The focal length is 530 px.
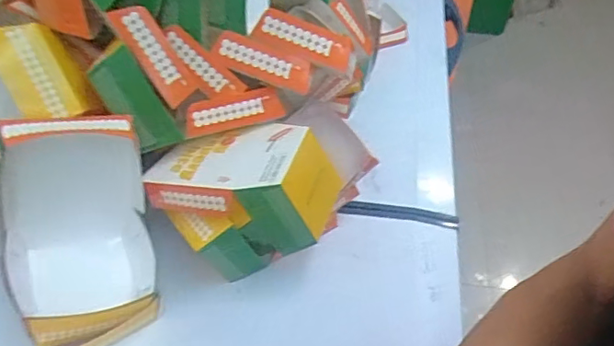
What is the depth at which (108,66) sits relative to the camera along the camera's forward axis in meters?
0.52

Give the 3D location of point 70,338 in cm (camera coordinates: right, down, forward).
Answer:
(-22.1, 15.7, 53.1)

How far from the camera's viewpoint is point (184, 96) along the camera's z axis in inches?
22.20

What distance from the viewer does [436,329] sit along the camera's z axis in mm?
607

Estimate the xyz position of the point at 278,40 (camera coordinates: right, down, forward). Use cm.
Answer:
(-2.8, -13.5, 55.5)

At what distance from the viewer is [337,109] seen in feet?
2.73

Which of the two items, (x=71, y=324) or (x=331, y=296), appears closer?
(x=71, y=324)

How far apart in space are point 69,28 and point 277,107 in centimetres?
21.3

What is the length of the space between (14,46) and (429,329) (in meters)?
0.51

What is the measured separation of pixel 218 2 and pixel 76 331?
370mm

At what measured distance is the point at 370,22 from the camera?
855 mm

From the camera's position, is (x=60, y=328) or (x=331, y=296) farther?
(x=331, y=296)

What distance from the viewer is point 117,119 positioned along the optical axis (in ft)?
1.71

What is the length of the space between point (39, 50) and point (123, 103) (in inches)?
3.23

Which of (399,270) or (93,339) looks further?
(399,270)

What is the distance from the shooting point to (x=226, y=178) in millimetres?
537

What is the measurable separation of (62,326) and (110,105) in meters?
0.21

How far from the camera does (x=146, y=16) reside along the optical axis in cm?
53.9

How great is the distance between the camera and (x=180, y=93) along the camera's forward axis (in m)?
0.56

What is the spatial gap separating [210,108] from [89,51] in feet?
0.55

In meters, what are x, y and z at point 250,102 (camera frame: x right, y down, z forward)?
(-0.058, -0.074, 0.572)

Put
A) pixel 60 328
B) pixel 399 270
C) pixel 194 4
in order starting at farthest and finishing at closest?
pixel 399 270
pixel 194 4
pixel 60 328

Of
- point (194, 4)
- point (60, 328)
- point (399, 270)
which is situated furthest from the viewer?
point (399, 270)
